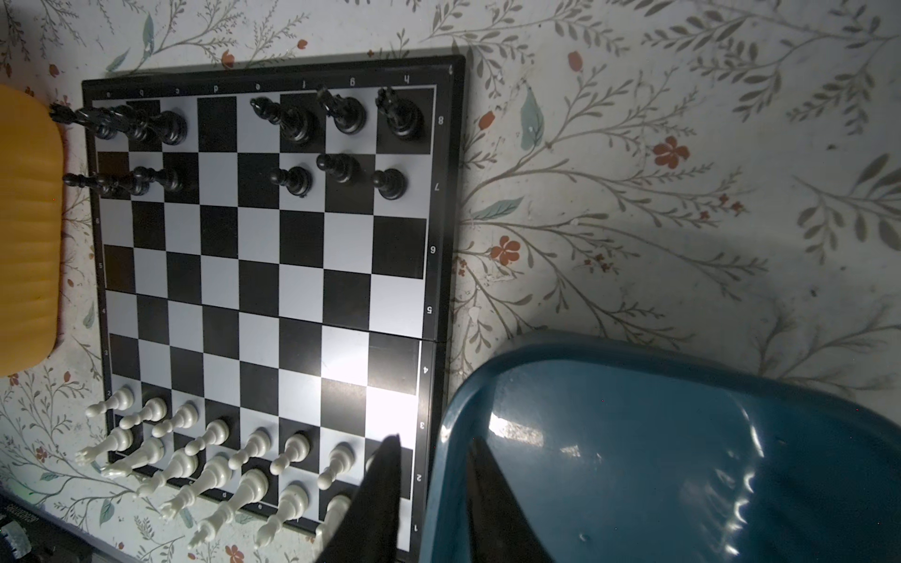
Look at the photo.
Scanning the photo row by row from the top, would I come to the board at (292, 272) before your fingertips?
yes
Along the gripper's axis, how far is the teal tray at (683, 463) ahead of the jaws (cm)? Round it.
4 cm
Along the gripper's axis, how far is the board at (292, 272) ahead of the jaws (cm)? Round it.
12 cm
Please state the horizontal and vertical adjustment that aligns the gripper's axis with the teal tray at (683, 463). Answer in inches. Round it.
right 5 in; down 3 in
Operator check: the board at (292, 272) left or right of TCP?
left
